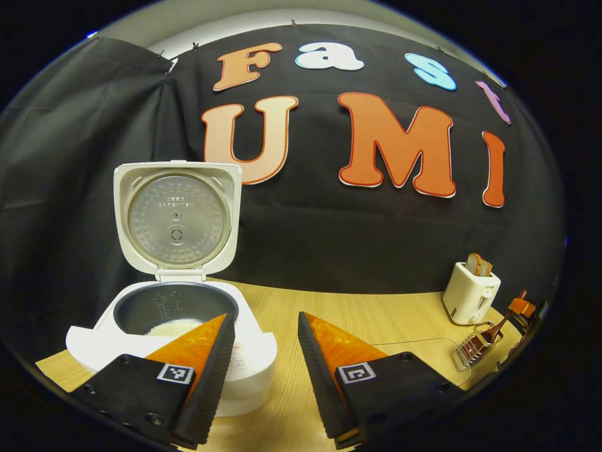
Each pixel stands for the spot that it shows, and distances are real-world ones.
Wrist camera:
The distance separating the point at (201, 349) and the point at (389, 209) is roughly 53.2 centimeters.
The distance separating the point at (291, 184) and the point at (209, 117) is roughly 39.5 centimeters.
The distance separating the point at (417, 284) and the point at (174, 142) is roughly 106.0 centimeters.
